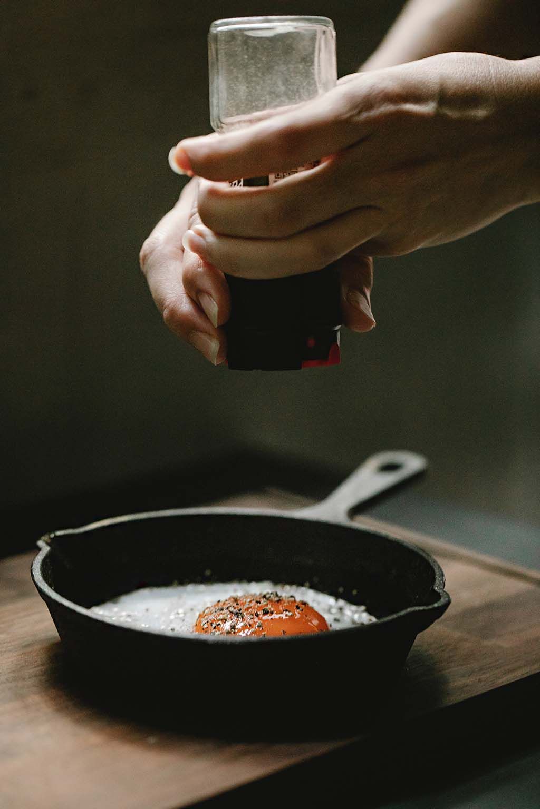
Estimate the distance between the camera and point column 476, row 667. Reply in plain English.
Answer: The camera is 47.2 cm from point column 476, row 667.
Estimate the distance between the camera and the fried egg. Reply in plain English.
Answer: The camera is 52.4 cm from the fried egg.
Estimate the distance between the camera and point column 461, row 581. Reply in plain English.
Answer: The camera is 56.5 cm from point column 461, row 581.
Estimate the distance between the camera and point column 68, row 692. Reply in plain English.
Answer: The camera is 44.9 cm from point column 68, row 692.
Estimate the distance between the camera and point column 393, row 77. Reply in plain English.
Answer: The camera is 41.3 cm from point column 393, row 77.
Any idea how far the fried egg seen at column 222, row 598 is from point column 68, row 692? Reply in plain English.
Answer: Somewhere around 9.3 cm.
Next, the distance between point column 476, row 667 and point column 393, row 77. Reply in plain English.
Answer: Around 20.8 cm.
